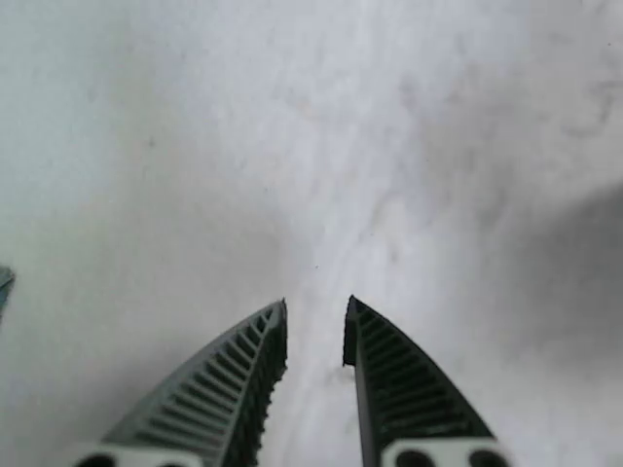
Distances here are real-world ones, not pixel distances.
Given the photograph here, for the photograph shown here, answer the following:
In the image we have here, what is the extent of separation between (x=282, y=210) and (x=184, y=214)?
1.64 inches

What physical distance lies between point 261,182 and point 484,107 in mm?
91

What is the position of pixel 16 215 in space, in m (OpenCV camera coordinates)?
(-0.130, -0.008, 0.194)

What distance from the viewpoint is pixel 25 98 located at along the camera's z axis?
198 mm

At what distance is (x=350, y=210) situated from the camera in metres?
0.173

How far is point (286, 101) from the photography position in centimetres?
18.1

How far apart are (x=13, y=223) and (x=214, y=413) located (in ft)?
0.535

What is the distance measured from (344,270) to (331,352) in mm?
32

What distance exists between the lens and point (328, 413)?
16.8 centimetres

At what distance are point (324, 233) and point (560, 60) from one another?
0.361 feet

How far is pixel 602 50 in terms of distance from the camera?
0.164 metres

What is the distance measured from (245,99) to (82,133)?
7.4 centimetres

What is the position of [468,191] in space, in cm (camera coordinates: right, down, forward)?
(6.0, -1.6, 16.7)

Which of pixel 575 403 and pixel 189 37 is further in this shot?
pixel 189 37

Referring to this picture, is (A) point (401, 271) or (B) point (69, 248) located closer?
(A) point (401, 271)

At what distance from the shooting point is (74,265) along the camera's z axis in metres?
0.188

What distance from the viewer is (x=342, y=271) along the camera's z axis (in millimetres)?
171

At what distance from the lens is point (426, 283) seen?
0.166 m

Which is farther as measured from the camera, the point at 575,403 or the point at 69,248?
the point at 69,248

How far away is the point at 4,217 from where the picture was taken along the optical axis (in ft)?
0.639

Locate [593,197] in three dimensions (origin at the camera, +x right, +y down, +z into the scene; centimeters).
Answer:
(10.2, -1.4, 16.0)
